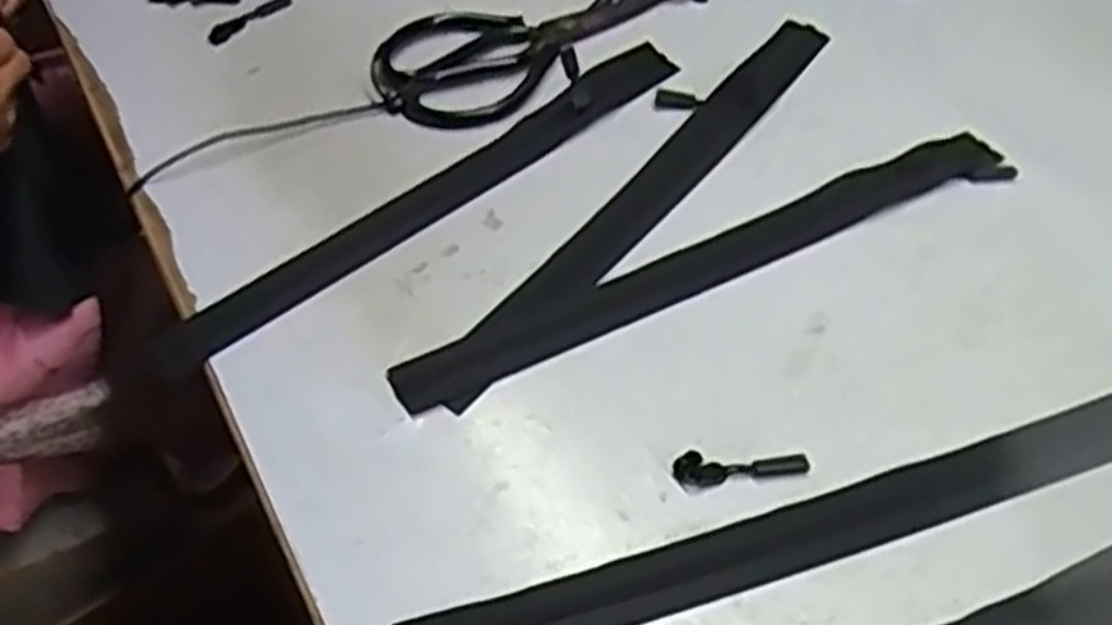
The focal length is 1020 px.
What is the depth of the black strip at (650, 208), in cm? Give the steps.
Opposite edges: (441, 402), (814, 29)
True span ~ 29.1 cm
Apparent span = sqrt((814 - 441)**2 + (402 - 29)**2) = 528 px
Distance from the camera = focal length * true span / apparent span = 1020 * 29.1 / 528 = 56.2 cm
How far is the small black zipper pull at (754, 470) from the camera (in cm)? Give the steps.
Opposite edges: (671, 471), (809, 471)
True span ~ 6.1 cm
Apparent span = 809 - 671 = 138 px
Distance from the camera = focal length * true span / apparent span = 1020 * 6.1 / 138 = 45.1 cm
